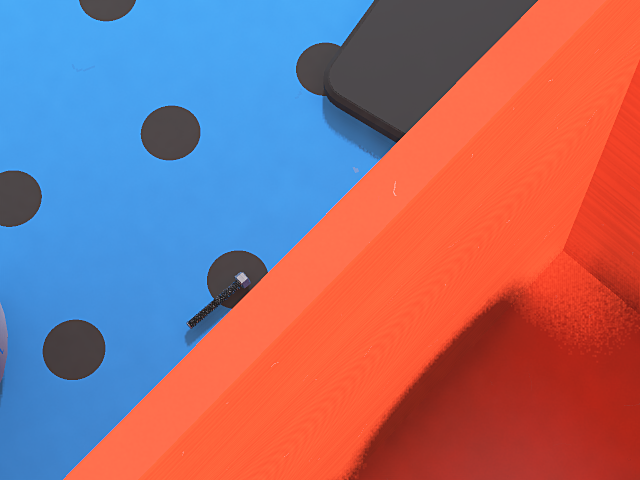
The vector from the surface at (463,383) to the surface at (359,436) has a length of 6.6 centimetres.
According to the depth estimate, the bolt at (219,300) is 53.0 centimetres from the camera.
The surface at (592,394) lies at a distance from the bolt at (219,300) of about 12.6 centimetres.
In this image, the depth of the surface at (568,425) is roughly 51.5 centimetres.
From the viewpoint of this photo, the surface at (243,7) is 57.1 centimetres away.
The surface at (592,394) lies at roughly 51.9 centimetres from the camera.
